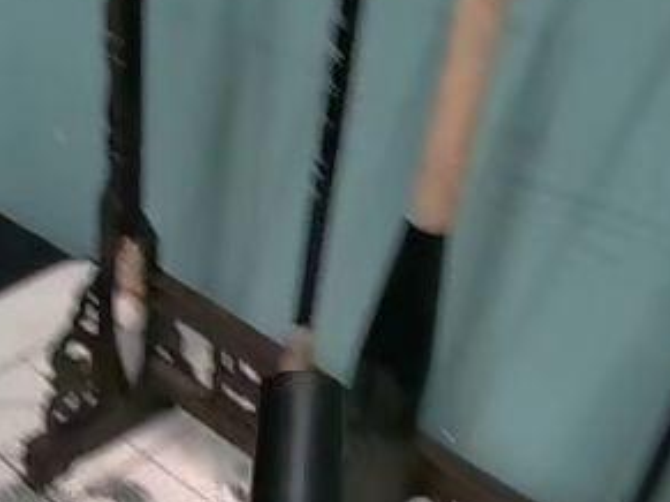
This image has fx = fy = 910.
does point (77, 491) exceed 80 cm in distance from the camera no
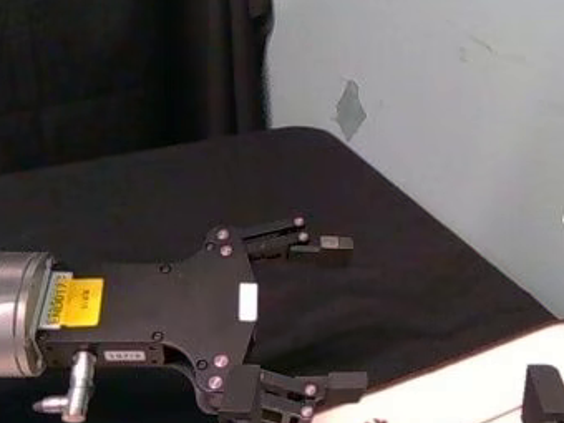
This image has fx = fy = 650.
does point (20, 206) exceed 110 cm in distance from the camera no
